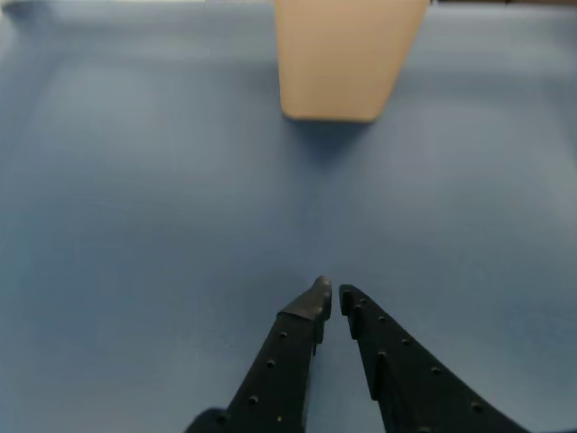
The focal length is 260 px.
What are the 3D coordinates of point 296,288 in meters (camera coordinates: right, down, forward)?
(0.006, 0.050, 0.182)

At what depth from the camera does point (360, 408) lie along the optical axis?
0.148 m

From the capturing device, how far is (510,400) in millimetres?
153

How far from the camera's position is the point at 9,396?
0.542 ft

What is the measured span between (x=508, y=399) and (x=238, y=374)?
0.533 ft

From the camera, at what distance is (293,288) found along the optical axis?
18.2 centimetres

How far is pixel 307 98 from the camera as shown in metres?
0.220

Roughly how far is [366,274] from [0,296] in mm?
260

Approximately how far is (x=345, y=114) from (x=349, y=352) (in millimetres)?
189

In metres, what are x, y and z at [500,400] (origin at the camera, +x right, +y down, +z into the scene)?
(0.126, 0.109, 0.154)

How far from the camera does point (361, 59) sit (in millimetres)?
185

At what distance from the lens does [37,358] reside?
0.172m

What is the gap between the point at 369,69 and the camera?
0.191 m
